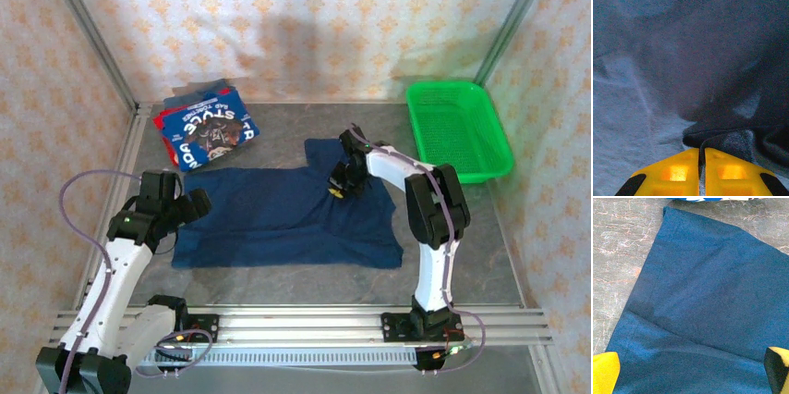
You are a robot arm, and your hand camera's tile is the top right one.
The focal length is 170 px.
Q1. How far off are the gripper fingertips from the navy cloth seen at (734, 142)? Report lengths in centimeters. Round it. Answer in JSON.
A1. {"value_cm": 2}

